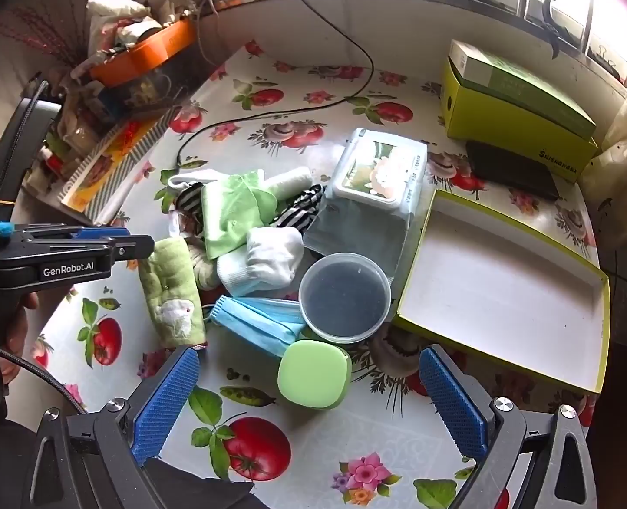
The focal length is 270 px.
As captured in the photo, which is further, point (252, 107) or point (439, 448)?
point (252, 107)

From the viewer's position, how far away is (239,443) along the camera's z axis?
20.2cm

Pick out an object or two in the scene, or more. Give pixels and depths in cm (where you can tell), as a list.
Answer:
- wipes pack (373, 180): 23.8 cm
- yellow-green carton (515, 111)
- light green cloth (232, 212): 25.7 cm
- green soap case (314, 379): 17.1 cm
- clear round tub (344, 297)
- blue face mask (260, 323): 22.4 cm

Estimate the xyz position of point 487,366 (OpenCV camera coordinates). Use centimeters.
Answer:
(17.3, 10.7, 20.6)

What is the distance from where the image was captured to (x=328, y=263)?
0.700 ft

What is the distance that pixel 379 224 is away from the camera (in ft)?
0.763

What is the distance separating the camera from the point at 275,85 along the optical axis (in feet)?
1.595

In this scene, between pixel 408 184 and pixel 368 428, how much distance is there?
229 millimetres

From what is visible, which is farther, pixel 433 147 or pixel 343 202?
pixel 433 147

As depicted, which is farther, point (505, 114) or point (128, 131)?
point (128, 131)

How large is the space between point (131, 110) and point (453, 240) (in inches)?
32.43

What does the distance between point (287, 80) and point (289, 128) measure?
19.8cm

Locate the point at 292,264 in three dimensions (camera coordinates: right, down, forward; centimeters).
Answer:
(-2.0, 0.9, 25.4)

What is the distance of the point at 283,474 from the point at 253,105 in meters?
0.574

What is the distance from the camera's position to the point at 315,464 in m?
0.187

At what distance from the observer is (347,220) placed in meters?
0.243

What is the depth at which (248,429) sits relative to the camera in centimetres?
20.8

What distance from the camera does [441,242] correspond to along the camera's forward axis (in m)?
0.271
